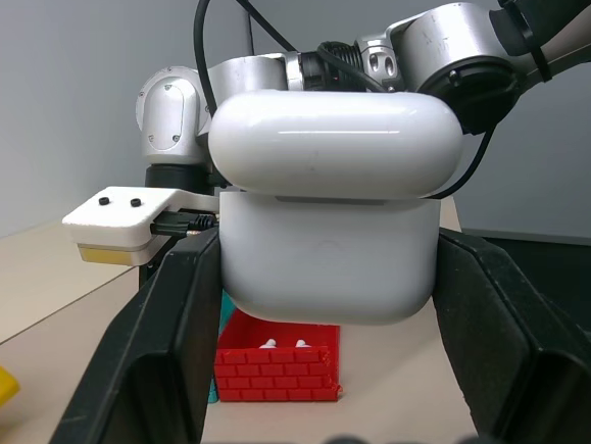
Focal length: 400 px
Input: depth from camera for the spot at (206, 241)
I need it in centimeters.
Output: That's 8.9 cm.
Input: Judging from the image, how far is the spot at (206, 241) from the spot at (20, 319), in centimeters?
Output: That's roughly 39.2 cm.
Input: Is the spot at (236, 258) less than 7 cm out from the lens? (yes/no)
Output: No.
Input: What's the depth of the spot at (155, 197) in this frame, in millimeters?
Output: About 220 mm from the camera.
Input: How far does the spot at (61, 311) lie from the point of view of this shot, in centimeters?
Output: I'd estimate 39.2 cm.
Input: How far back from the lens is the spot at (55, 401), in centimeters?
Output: Roughly 24.3 cm.
